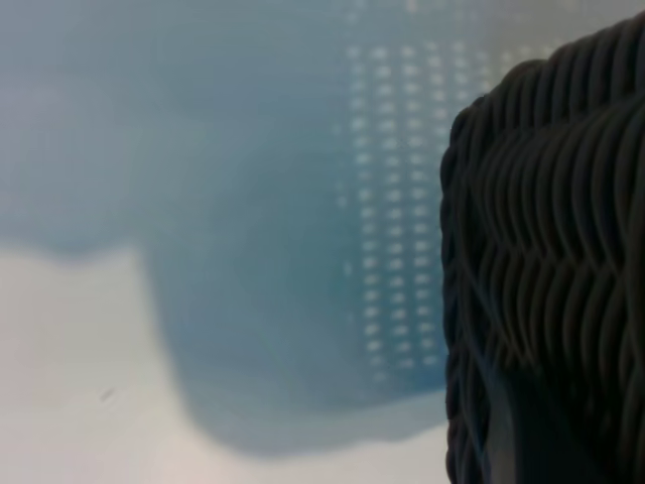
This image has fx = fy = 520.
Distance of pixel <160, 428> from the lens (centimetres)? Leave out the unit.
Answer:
14.5
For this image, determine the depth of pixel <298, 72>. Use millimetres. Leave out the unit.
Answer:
138
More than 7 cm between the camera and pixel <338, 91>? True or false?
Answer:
true
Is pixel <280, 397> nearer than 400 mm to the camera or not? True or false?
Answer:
true
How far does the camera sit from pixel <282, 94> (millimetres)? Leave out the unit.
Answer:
138
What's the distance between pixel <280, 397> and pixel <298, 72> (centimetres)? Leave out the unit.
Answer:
9.3
